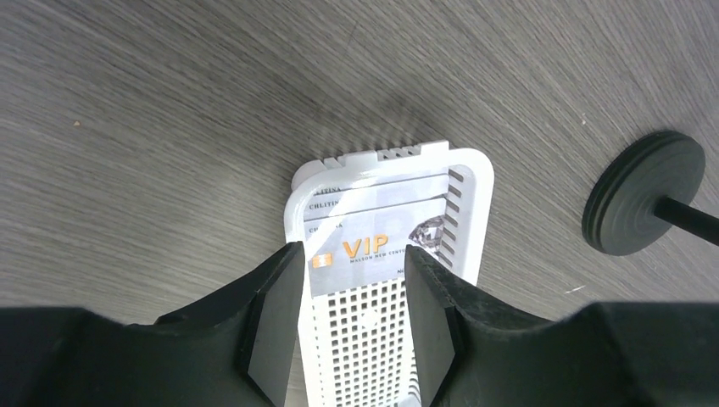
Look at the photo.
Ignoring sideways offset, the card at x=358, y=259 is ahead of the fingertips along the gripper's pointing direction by 1.4in.
